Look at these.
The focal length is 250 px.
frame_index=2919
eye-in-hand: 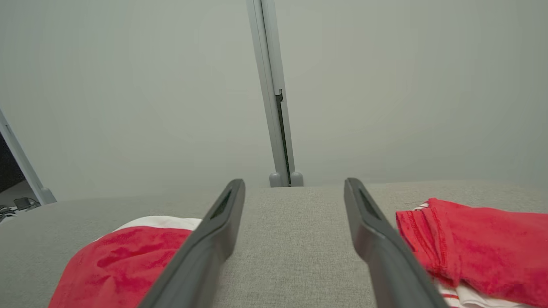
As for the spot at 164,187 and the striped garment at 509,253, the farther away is the spot at 164,187.
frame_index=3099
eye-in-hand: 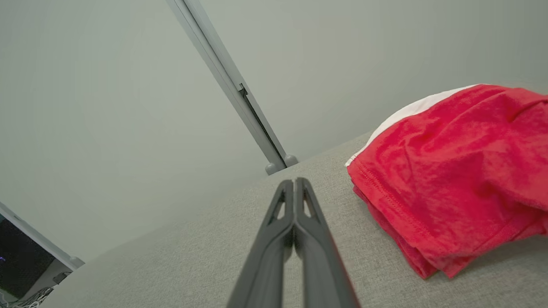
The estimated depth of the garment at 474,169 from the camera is 17 cm.
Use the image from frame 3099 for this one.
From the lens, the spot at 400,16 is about 61 cm away.
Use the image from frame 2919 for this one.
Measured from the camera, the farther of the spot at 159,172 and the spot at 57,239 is the spot at 159,172.
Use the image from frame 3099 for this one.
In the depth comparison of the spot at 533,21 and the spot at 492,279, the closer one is the spot at 492,279.
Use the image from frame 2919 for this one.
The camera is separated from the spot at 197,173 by 84 cm.
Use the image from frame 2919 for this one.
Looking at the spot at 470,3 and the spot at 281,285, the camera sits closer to the spot at 281,285.
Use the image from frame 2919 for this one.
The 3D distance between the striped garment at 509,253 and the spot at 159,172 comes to 90 cm.
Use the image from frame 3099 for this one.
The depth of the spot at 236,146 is 79 cm.
